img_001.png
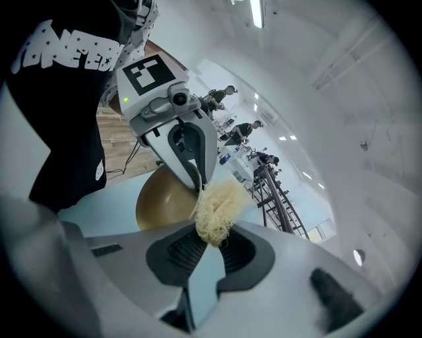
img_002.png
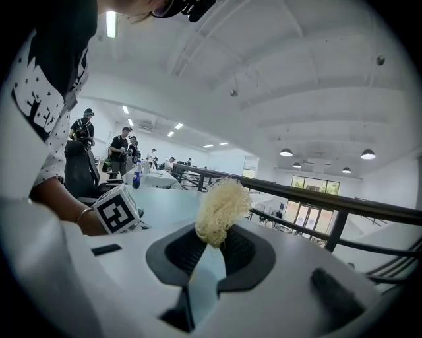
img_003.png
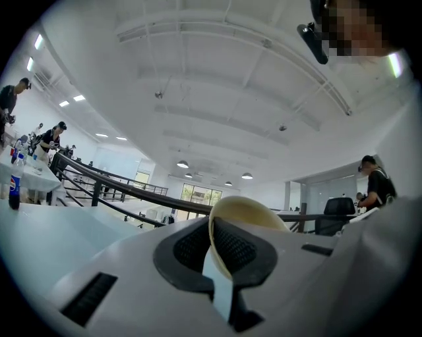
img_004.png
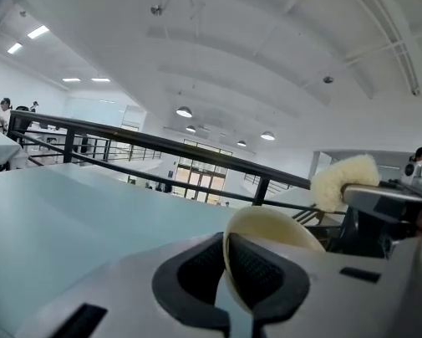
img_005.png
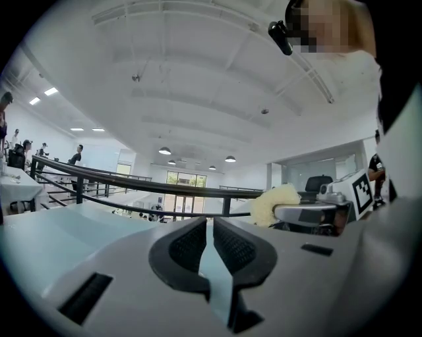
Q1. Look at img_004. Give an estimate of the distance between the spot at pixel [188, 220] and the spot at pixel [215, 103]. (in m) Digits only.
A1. 5.59

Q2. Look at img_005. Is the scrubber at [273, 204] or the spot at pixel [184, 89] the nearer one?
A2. scrubber at [273, 204]

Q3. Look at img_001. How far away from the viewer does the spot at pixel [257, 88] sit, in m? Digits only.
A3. 2.06

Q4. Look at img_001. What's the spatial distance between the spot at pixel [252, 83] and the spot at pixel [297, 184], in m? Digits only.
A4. 6.22

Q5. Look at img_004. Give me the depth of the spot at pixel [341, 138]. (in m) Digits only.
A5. 2.49

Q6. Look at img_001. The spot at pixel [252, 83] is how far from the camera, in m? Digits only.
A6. 2.05

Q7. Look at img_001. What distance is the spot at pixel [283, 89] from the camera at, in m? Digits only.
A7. 1.81

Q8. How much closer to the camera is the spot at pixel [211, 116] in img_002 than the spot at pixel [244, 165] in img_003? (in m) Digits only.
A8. 2.85

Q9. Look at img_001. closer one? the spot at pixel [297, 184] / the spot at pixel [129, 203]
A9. spot at pixel [129, 203]

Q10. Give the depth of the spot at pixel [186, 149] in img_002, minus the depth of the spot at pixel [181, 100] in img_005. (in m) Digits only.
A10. 3.59

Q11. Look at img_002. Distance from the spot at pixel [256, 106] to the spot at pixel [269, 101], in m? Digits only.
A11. 0.58

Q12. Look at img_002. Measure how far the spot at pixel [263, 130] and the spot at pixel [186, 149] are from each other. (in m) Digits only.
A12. 4.90

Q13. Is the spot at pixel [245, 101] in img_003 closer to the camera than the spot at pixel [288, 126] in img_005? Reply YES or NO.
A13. YES

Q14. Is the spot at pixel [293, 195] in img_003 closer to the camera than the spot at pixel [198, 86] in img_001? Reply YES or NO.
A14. NO

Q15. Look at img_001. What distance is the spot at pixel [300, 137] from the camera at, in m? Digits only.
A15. 2.06

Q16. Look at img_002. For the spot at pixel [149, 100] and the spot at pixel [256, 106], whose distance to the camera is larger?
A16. spot at pixel [256, 106]

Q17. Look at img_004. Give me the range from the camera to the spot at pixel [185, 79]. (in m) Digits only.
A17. 4.11

